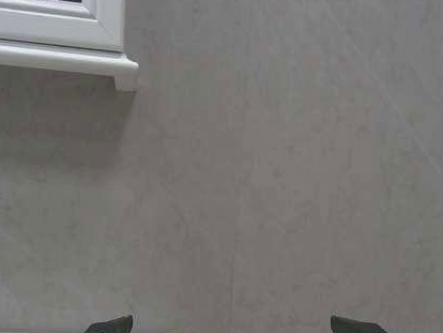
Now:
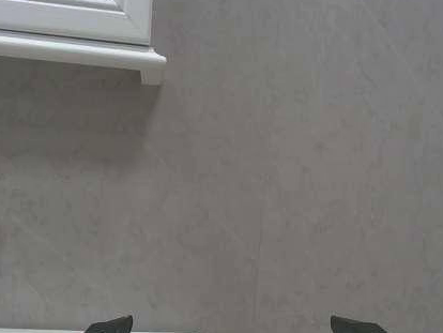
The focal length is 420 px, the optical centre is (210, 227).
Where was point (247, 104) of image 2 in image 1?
[220, 109]
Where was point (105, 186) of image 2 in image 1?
[81, 190]
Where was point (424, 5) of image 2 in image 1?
[387, 15]
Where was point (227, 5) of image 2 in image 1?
[199, 14]
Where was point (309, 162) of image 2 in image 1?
[281, 165]
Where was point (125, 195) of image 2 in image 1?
[101, 198]
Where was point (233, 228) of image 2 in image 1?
[208, 230]
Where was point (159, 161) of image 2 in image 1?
[135, 164]
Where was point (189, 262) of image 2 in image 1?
[166, 264]
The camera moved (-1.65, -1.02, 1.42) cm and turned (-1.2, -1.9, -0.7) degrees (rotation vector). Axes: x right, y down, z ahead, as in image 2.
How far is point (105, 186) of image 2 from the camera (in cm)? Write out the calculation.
Match in image 1: (81, 190)
Lens distortion: small
With the camera's turn undone = (81, 190) rotated by (1.2, 1.9, 0.7) degrees = (96, 180)
Shift in x = 96 - 105 = -9 px, too small to triangulate
Depth ≈ 59.8 cm
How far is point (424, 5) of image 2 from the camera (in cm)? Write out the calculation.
Match in image 1: (387, 15)
Lens distortion: small
With the camera's turn undone = (387, 15) rotated by (1.2, 1.9, 0.7) degrees = (408, 3)
Shift in x = 408 - 424 = -16 px
Pixels from centre = 408 - 210 = 198 px
Depth = (focal length × move right - pixels from centre × move ahead) / shift = (420 × (-1.65) - 198 × 1.42) / (-16) = (-693 - 281.16) / (-16) = -974.16 / (-16) = 60.9 cm
